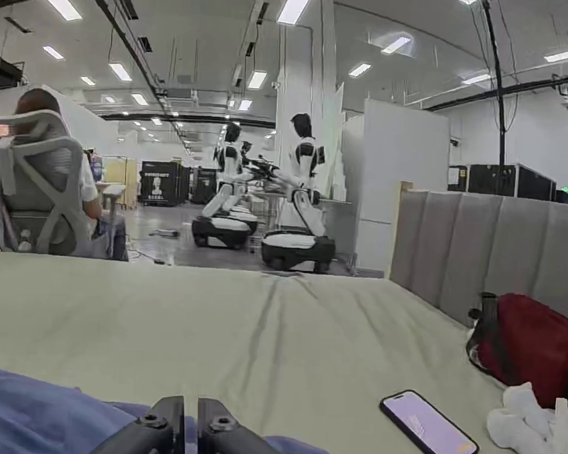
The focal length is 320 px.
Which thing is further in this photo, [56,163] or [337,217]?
[337,217]

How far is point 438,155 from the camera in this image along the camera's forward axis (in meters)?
3.07

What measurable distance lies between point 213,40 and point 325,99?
3.07 meters

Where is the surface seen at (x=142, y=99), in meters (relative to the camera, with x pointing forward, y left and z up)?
(7.044, 3.366, 3.322)

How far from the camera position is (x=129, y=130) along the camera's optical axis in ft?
22.60

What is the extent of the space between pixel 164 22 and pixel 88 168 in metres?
6.74

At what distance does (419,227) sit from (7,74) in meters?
7.53

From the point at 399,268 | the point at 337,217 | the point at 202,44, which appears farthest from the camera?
the point at 202,44

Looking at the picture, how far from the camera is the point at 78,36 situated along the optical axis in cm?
513.3

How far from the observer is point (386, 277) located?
3.999 ft

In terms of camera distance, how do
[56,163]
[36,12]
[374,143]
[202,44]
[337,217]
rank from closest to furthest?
[56,163], [374,143], [337,217], [36,12], [202,44]

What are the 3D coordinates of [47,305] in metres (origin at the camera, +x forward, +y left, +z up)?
(0.531, 0.502, -0.166)

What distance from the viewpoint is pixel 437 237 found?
0.93 metres

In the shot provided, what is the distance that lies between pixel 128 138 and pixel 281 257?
5928 millimetres

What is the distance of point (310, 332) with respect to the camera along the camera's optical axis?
0.65 meters

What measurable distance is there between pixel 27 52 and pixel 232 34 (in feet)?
15.37

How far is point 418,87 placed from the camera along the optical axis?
282.44 inches

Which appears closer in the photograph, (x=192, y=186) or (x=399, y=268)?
(x=399, y=268)

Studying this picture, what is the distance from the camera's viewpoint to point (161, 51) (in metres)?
6.64

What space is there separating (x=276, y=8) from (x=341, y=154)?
3.99 meters

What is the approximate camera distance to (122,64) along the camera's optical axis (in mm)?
6081

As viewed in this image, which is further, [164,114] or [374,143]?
[164,114]

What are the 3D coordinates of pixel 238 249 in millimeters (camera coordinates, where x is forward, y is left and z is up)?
(3746, 540, -264)
